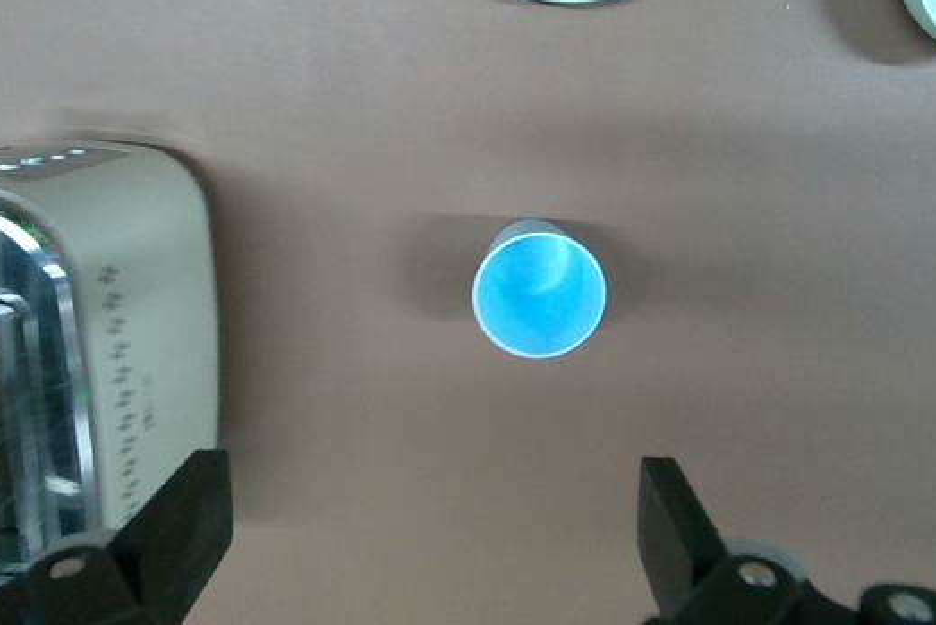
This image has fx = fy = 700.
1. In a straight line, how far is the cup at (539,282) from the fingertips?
Roughly 32.6 centimetres.
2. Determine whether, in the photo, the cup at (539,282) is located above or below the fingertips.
Above.
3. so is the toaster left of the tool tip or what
Yes.
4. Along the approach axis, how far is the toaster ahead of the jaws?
Roughly 14.8 centimetres.
